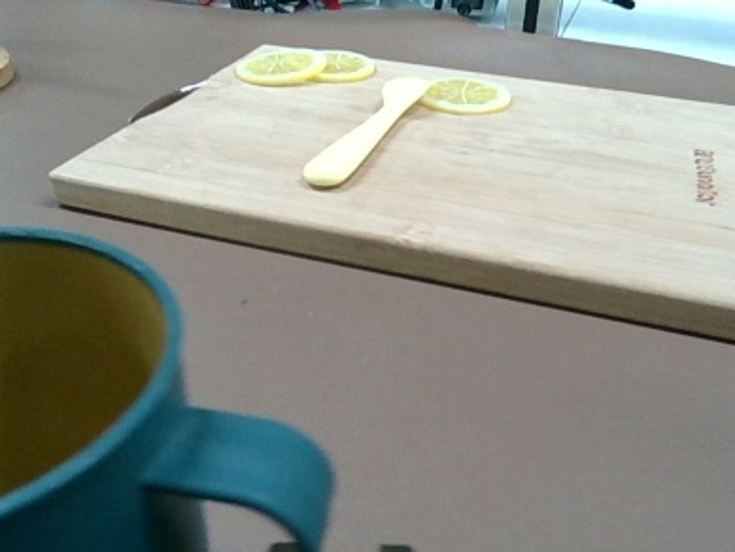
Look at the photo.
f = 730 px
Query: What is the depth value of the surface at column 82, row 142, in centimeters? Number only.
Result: 44.0
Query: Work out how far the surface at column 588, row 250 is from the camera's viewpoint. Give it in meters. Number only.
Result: 0.309
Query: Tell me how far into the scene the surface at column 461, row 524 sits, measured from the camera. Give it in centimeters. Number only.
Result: 20.7
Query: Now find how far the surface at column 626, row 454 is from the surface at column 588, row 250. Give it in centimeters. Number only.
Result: 10.5
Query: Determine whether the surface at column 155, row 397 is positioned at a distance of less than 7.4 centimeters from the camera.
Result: no
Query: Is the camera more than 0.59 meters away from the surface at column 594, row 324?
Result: no
